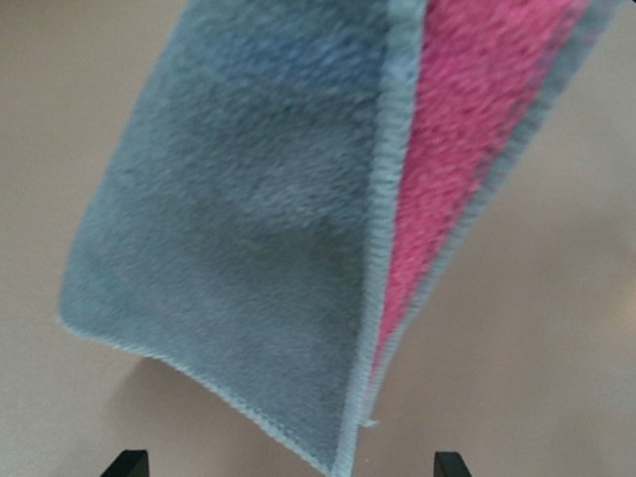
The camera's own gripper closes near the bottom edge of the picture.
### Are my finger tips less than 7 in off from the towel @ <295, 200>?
Yes.

